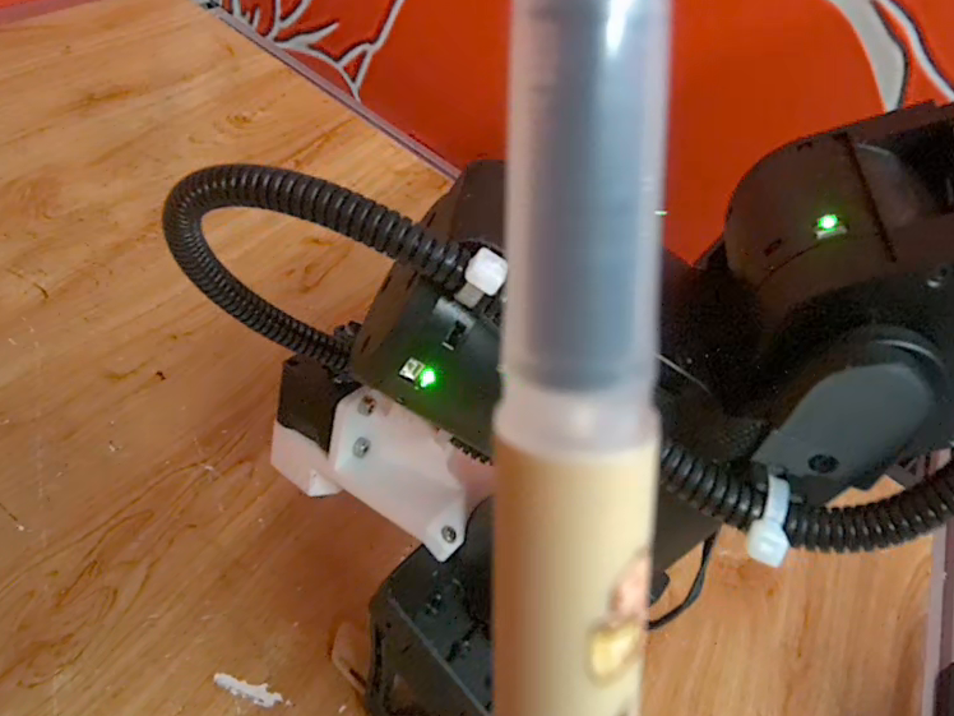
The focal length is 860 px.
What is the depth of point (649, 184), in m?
0.06
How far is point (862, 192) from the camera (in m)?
0.22
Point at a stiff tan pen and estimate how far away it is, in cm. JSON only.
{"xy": [589, 0], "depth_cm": 5.3}
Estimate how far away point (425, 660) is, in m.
0.28
